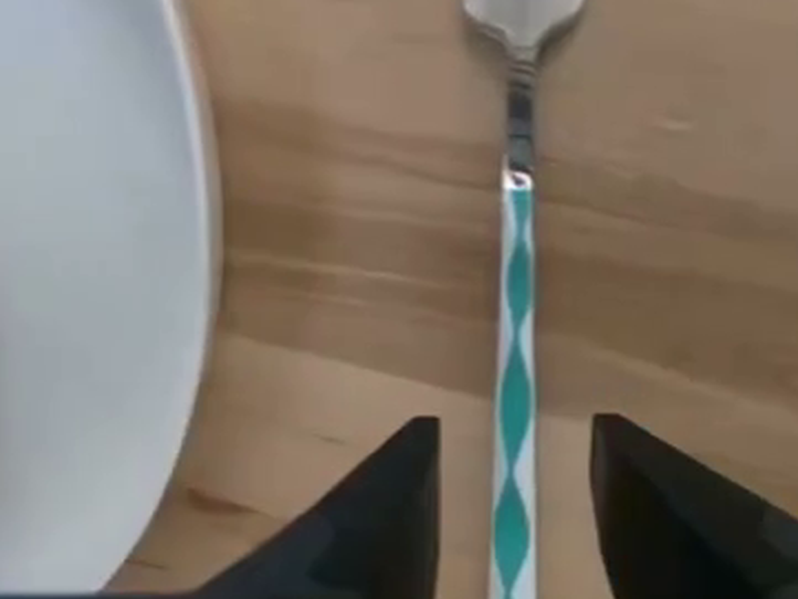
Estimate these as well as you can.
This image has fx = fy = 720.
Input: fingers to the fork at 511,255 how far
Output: About 5.4 centimeters.
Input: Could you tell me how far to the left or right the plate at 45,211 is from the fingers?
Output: Left by 11.4 centimeters.
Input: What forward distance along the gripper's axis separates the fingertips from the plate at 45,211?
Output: About 8.3 centimeters.
